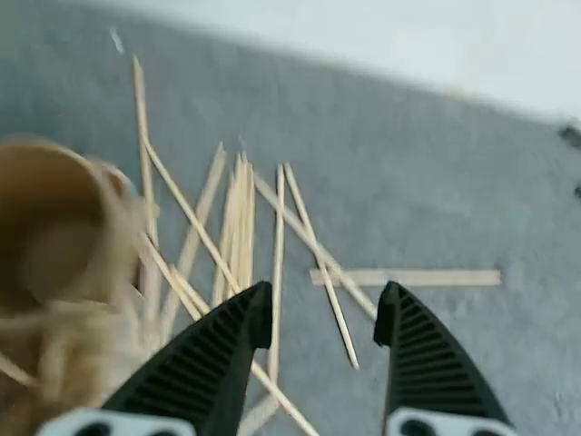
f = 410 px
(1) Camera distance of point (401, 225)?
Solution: Point (401, 225) lies at roughly 40.6 centimeters from the camera.
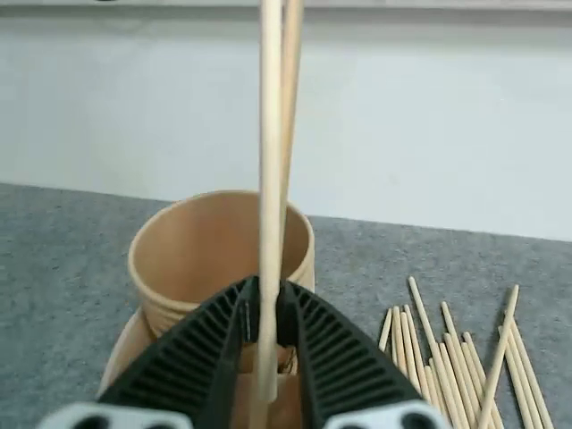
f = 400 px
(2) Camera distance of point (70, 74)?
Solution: Point (70, 74) lies at roughly 47.7 centimeters from the camera.
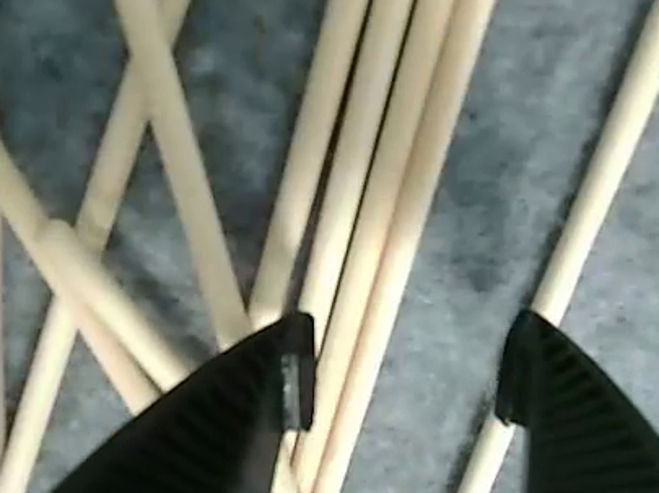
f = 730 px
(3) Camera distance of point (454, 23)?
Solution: Point (454, 23) lies at roughly 11.6 centimeters from the camera.
